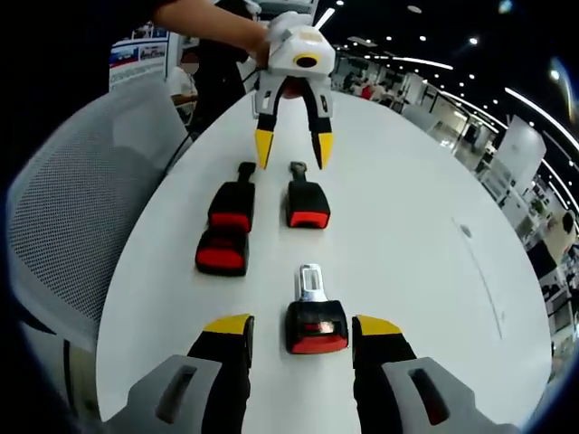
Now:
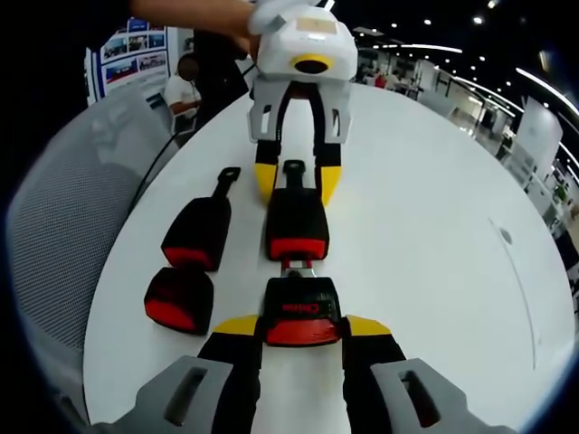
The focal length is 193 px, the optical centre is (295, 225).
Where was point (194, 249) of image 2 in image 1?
[238, 214]
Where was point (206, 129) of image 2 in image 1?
[215, 126]
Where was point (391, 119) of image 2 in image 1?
[374, 131]
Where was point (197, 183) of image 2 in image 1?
[219, 172]
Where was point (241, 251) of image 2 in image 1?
[266, 221]
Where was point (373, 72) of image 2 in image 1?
[361, 81]
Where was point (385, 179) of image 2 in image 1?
[366, 180]
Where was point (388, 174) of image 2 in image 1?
[368, 177]
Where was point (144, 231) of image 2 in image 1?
[175, 206]
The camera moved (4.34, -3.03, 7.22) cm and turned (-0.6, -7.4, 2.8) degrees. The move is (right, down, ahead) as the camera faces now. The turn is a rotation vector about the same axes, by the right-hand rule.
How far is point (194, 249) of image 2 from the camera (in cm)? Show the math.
In image 1: (238, 214)
Lens distortion: too large to triangulate
Estimated depth ≈ 13.4 cm
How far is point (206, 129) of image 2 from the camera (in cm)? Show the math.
In image 1: (215, 126)
Lens distortion: too large to triangulate
Estimated depth ≈ 37.9 cm
